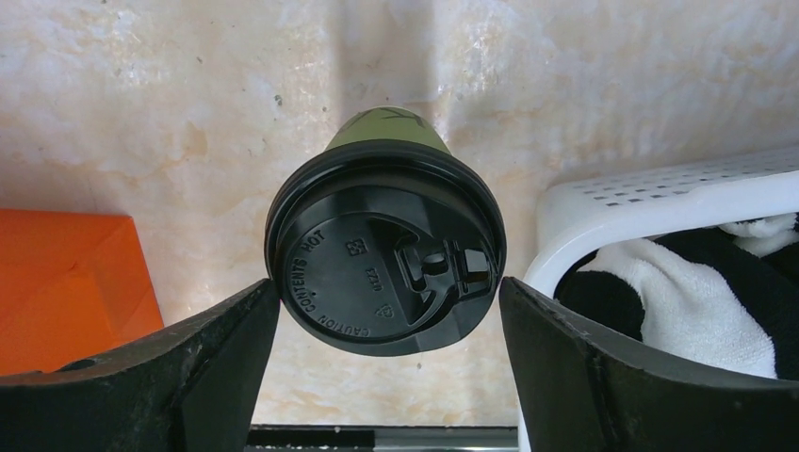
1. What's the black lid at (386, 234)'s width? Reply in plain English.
8.2 cm, roughly.
